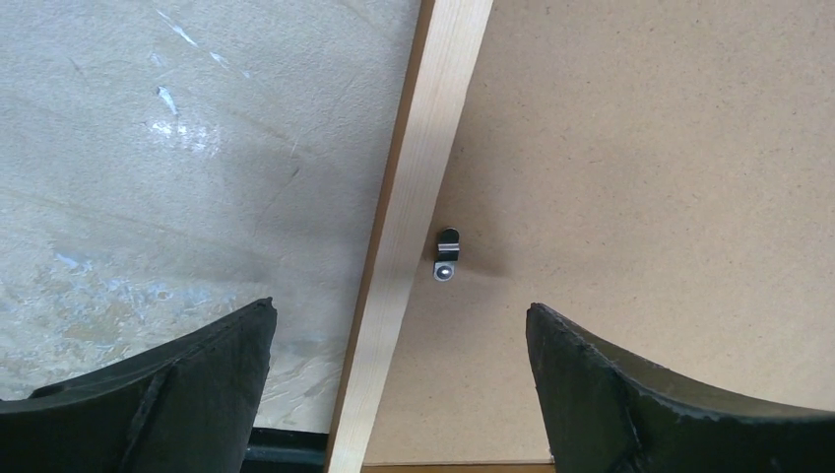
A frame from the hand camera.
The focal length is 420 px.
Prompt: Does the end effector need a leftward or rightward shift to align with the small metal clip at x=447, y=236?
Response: Right, judging by the image.

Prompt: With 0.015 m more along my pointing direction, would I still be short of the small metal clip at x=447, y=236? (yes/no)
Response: Yes.

